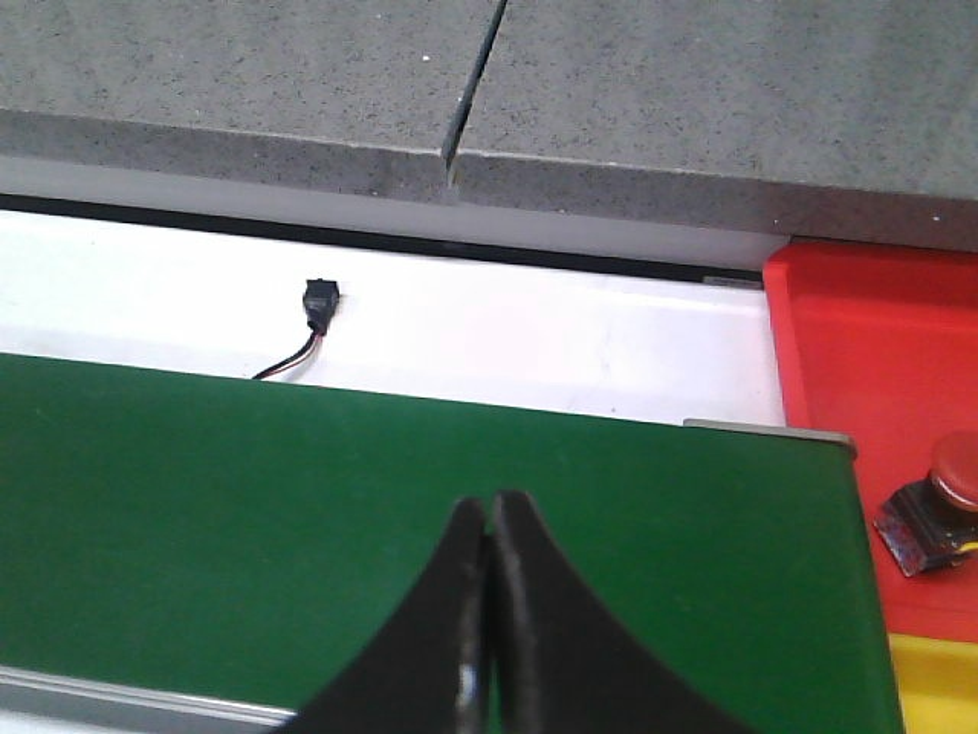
Q1. Based on the image, should the gripper go left or right to approach the yellow tray seen at column 935, row 669?
A1. right

Q2. In the displayed image, does the red button seen at column 955, row 451 lie down or up relative to the yellow tray seen at column 935, row 669?
A2. up

Q3. Should the red button seen at column 955, row 451 be slid right or left to be centred horizontally, assuming the camera doesn't move?
A3. left

